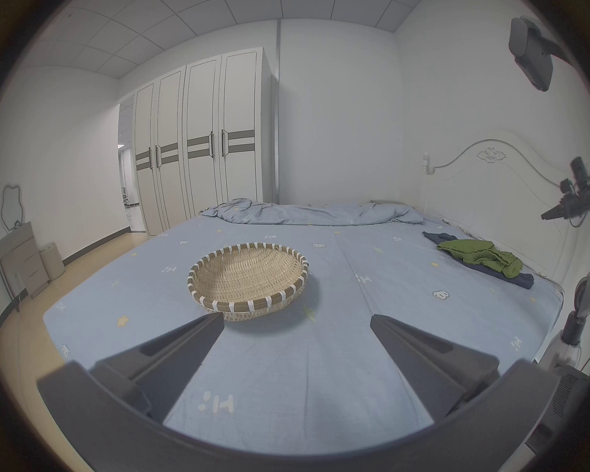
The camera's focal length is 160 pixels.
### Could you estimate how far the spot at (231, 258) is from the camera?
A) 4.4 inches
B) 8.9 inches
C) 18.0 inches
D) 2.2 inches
C

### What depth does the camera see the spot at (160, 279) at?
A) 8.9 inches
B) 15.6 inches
B

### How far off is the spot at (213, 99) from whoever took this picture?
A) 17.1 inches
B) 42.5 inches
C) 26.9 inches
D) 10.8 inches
B

